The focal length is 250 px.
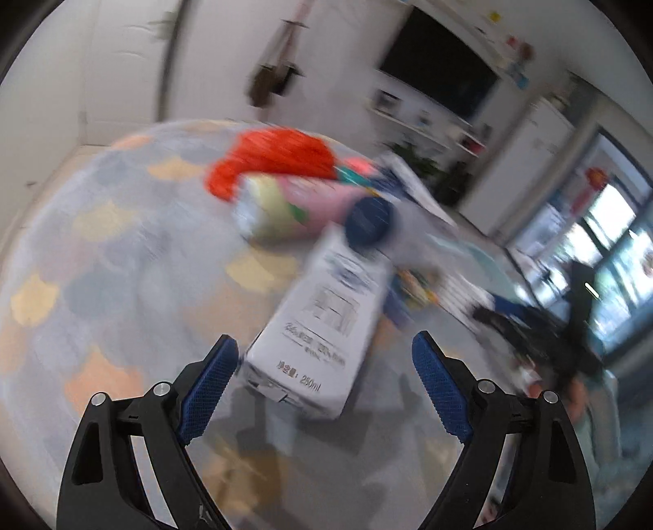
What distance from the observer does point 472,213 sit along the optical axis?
7.486 ft

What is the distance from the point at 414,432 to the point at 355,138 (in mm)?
2004

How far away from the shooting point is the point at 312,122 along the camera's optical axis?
161.1cm

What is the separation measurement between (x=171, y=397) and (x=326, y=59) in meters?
1.833

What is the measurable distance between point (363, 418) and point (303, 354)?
7.9 centimetres

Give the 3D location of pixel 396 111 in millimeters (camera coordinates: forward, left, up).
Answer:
(1616, -546, 1230)

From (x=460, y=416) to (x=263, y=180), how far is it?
0.175 meters

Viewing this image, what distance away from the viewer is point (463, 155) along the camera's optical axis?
2.028m

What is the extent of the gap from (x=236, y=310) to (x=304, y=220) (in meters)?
0.082

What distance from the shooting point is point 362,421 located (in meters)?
0.152

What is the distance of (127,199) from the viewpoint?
0.553 feet

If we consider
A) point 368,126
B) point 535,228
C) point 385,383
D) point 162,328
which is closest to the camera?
point 162,328

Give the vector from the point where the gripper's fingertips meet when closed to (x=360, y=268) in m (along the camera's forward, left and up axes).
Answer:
(0.051, -0.026, 0.036)

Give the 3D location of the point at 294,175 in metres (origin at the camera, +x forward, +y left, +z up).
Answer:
(0.213, 0.029, 0.085)

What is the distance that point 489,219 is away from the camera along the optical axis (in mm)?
2194

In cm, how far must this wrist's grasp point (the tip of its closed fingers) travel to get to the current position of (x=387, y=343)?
9.2

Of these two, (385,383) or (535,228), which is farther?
(535,228)

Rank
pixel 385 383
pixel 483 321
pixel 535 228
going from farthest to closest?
pixel 535 228 → pixel 483 321 → pixel 385 383

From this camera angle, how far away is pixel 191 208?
196 mm

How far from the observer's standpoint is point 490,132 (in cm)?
182.5

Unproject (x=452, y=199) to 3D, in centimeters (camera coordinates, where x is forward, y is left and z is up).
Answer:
(235.4, -133.9, 75.0)

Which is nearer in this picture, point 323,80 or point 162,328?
point 162,328

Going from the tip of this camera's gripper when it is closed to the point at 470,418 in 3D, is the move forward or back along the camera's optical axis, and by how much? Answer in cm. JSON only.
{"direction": "back", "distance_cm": 7.1}

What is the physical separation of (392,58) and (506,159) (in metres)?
1.456

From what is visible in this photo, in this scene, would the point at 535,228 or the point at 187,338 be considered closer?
the point at 187,338

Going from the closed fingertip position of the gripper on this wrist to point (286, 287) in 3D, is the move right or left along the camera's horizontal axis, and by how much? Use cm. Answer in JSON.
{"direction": "left", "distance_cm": 3.0}

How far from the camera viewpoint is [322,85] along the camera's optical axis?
1375 mm
